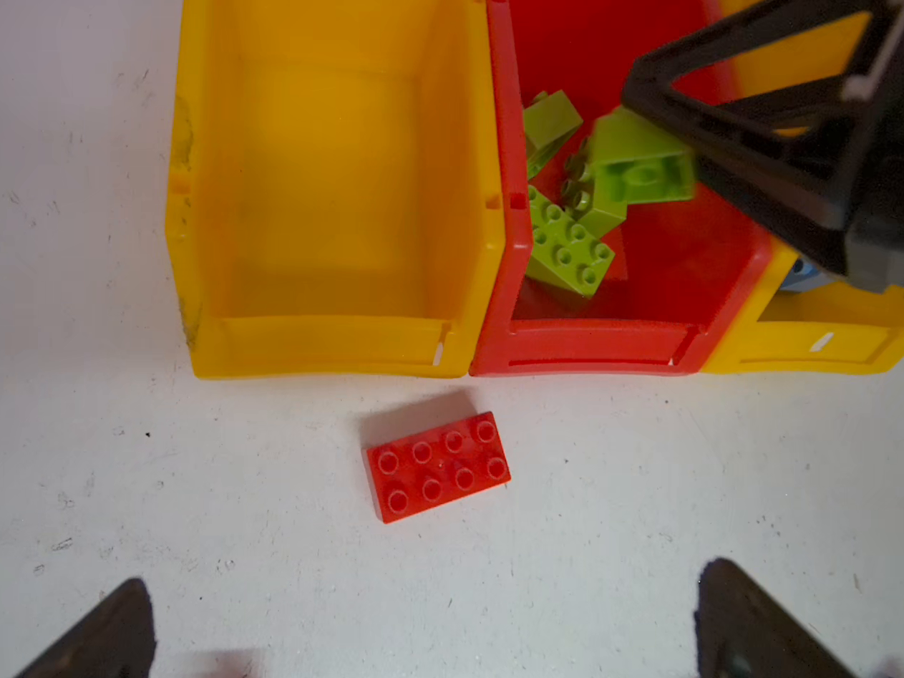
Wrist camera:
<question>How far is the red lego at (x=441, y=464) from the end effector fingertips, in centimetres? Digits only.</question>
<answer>13.2</answer>
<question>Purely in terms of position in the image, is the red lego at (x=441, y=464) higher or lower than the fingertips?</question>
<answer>higher</answer>
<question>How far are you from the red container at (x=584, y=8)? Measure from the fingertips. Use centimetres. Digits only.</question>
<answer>27.1</answer>
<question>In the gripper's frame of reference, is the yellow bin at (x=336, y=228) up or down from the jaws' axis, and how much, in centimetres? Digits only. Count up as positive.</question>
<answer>+2.2</answer>
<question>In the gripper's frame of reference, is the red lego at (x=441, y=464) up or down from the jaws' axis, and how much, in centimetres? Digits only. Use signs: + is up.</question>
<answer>-6.1</answer>
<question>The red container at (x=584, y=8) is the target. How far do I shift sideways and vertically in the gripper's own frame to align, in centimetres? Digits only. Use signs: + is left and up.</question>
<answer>(-10.3, +11.7)</answer>
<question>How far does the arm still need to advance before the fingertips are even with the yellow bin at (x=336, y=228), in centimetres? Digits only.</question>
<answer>18.9</answer>
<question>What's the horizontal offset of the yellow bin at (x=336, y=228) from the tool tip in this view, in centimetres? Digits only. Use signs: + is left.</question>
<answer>+2.2</answer>
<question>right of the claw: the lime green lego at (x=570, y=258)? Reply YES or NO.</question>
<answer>YES</answer>
